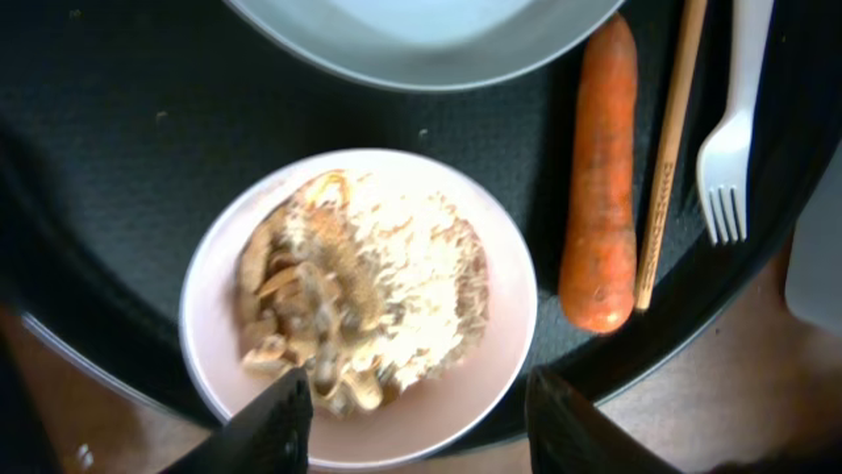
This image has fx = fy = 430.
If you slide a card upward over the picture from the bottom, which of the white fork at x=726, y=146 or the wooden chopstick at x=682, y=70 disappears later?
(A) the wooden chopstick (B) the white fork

A

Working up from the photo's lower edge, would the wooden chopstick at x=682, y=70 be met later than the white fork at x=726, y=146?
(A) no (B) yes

B

